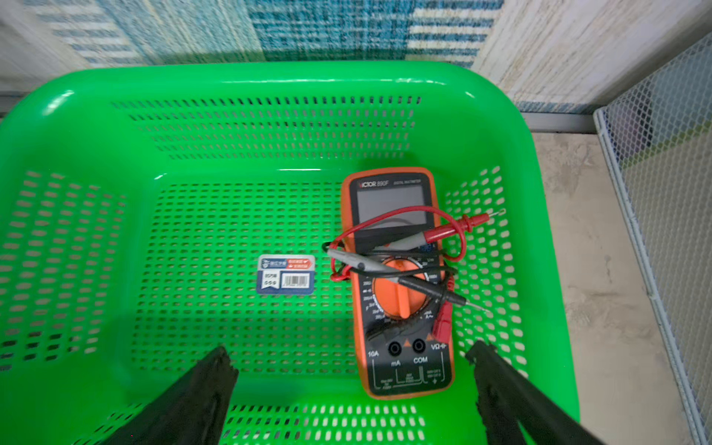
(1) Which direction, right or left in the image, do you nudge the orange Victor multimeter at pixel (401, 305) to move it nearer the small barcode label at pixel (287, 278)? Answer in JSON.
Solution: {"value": "left"}
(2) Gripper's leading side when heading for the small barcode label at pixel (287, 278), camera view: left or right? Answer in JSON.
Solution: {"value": "left"}
